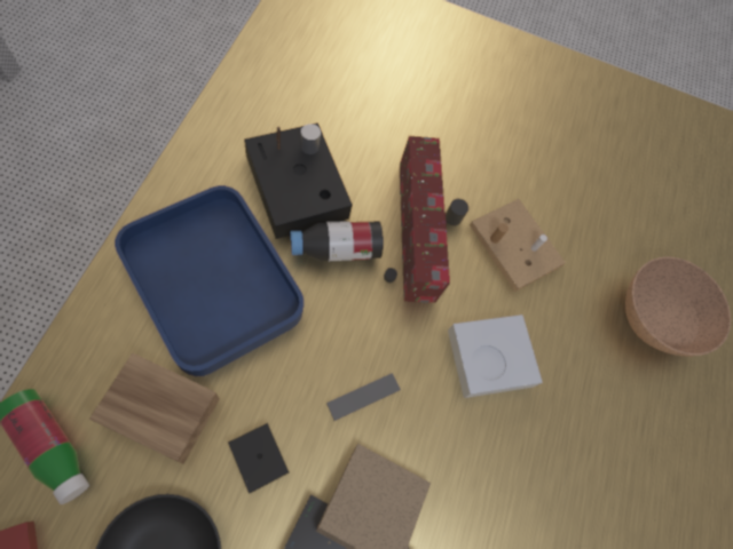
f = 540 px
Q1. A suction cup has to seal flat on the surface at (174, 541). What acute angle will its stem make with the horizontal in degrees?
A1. 90

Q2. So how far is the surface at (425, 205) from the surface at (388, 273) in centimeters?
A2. 10

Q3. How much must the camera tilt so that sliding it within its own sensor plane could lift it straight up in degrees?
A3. 66

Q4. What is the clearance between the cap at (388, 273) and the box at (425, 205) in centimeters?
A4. 1

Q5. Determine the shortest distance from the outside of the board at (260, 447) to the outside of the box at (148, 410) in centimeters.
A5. 3

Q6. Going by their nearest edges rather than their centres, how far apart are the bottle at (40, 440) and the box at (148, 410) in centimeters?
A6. 3

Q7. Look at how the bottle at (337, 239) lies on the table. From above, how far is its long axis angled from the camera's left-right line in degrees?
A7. 7

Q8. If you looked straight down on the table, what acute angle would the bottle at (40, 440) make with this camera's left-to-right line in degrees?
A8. 50

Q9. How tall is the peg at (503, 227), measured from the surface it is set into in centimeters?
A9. 3

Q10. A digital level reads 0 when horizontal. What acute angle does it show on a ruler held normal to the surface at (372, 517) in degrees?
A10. 76

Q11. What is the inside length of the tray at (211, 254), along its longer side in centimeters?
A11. 20

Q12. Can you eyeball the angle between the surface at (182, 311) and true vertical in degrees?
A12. 90

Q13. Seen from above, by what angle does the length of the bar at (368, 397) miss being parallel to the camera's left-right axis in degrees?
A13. 26

